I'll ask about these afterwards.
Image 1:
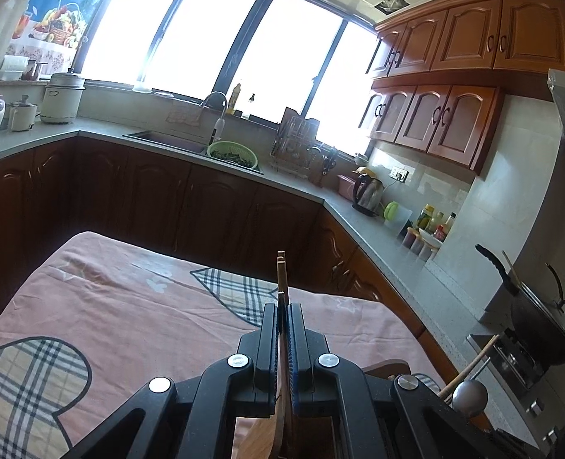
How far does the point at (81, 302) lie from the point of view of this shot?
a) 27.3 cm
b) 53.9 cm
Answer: a
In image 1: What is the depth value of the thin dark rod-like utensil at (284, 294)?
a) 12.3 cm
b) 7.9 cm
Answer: a
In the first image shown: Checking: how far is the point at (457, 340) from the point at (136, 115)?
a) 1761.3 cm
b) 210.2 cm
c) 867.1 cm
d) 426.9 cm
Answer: b
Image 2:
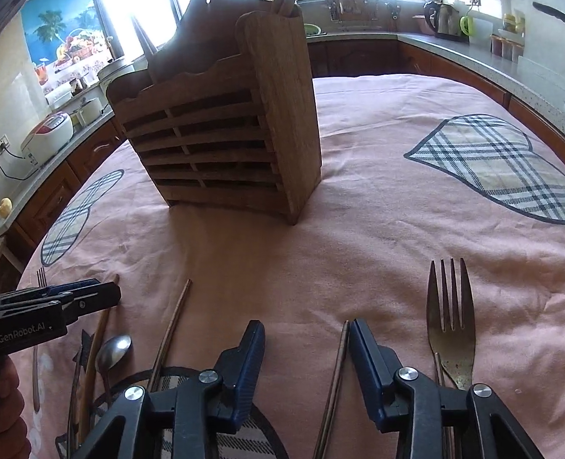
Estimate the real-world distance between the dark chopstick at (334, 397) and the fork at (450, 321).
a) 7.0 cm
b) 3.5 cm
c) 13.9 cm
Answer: a
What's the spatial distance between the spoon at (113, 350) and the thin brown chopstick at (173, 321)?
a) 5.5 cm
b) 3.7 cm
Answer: a
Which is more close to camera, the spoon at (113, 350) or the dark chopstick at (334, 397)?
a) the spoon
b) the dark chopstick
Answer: b
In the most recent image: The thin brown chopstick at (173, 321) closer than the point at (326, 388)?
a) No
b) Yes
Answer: a
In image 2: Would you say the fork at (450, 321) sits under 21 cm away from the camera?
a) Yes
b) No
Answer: a
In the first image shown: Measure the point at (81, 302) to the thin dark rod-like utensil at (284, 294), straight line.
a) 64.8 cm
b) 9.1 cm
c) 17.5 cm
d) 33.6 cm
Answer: d
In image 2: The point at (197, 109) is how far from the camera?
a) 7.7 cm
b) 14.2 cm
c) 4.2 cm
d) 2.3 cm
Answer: b
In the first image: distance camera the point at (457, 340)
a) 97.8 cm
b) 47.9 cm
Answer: b
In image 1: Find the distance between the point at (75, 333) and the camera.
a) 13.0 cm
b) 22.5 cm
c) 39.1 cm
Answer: b
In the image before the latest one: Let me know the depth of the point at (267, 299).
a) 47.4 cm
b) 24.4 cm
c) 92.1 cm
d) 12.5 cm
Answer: a
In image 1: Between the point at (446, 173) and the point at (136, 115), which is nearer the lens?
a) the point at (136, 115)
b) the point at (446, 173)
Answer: b
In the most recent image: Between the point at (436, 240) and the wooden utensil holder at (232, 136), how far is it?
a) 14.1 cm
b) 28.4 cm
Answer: a
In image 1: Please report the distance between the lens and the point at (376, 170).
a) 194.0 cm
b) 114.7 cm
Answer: a
